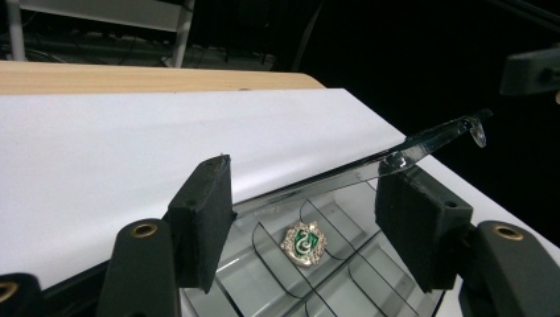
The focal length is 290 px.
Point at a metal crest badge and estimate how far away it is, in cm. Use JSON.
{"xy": [304, 242], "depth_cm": 23.3}
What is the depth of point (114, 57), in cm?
164.8
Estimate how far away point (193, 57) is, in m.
2.10
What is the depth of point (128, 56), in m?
1.72
